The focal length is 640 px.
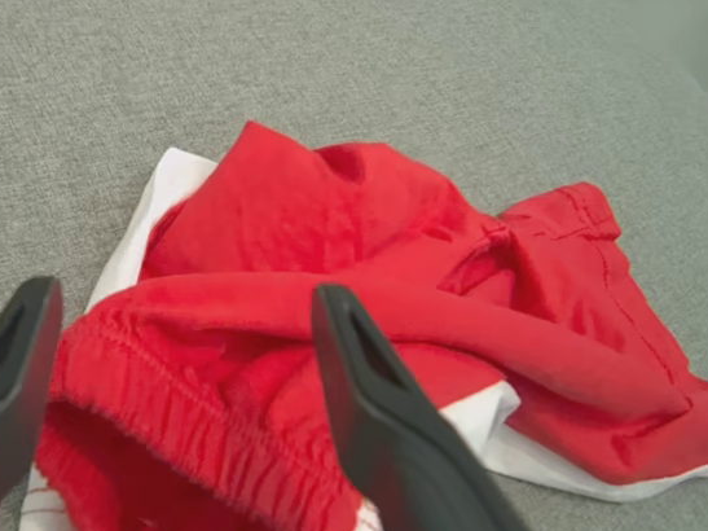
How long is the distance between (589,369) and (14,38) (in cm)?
21.6

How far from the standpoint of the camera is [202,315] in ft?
0.375

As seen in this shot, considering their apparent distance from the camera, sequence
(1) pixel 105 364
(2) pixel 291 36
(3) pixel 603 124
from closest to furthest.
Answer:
(1) pixel 105 364 < (2) pixel 291 36 < (3) pixel 603 124

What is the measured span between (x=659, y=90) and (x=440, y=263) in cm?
34.4

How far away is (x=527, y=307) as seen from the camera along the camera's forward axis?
0.852 ft

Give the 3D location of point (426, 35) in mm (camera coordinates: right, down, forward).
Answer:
(36, -119, 351)

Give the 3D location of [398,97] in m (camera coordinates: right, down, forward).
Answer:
(0.019, -0.077, 0.307)

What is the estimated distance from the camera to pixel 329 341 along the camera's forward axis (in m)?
0.094

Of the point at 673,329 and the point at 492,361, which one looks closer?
the point at 492,361

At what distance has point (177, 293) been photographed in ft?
0.381

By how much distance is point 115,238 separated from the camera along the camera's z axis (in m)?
0.188

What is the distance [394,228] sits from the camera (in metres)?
0.192

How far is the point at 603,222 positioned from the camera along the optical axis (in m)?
0.319

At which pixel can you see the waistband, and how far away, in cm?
(181, 433), 10.4 cm

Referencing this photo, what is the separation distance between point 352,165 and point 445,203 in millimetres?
41

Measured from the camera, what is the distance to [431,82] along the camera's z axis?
12.95 inches

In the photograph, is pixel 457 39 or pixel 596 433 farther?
pixel 457 39

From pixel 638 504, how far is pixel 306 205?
0.190 meters
